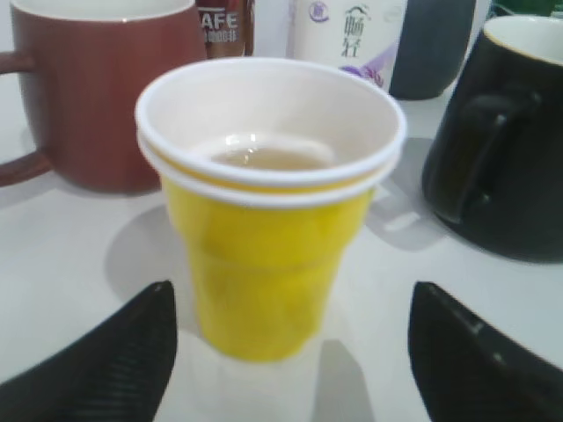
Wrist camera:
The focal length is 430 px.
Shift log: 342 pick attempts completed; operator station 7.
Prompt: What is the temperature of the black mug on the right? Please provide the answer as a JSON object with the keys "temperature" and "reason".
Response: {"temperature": null, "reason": "The temperature of the mug cannot be determined from a photograph."}

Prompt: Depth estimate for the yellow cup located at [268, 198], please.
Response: 9.4 centimeters

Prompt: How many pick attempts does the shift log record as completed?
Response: 342 pick attempts

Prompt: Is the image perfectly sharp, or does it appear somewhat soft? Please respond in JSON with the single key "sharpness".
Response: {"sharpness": "somewhat soft"}

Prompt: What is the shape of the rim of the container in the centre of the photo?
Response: Round

